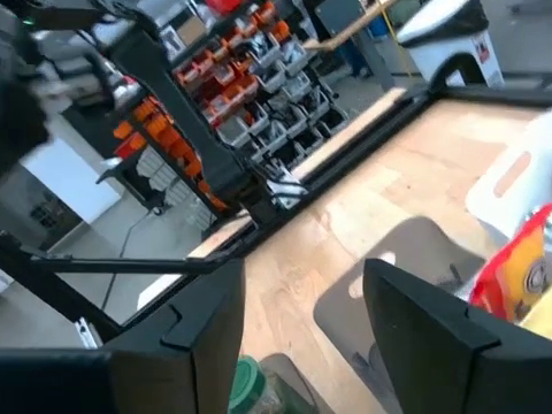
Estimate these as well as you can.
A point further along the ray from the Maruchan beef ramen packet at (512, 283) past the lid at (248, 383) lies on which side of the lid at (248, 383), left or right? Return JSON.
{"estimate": "left"}
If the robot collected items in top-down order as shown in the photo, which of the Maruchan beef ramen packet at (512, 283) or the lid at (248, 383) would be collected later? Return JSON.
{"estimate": "the lid"}
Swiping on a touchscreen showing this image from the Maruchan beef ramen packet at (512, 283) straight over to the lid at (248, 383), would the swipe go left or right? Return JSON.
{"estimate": "left"}
